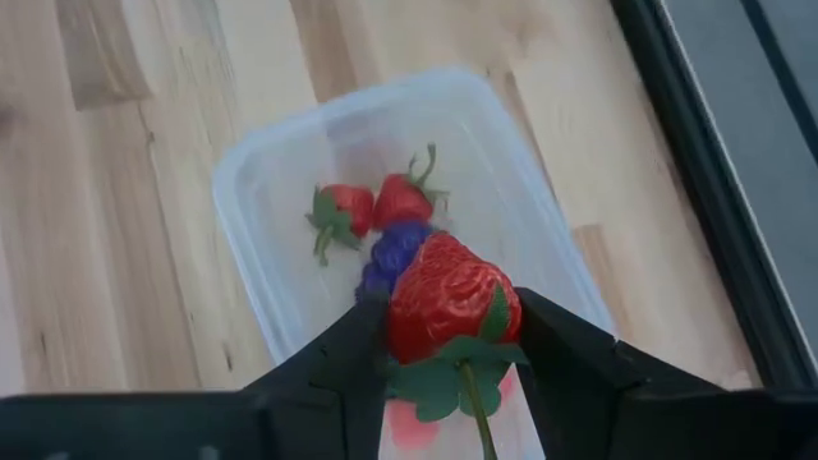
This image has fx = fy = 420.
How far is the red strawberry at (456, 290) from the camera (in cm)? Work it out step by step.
True span ≈ 2.7 cm
Edges: (390, 304), (509, 280)
Span in the image = √((509 − 390)² + (304 − 280)²) = 121 px
Distance from the camera = focal length × true span / span in the image = 420 × 2.7 / 121 = 9.4 cm
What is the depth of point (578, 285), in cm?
17.0
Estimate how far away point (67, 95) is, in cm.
23.3
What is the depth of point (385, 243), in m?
0.20
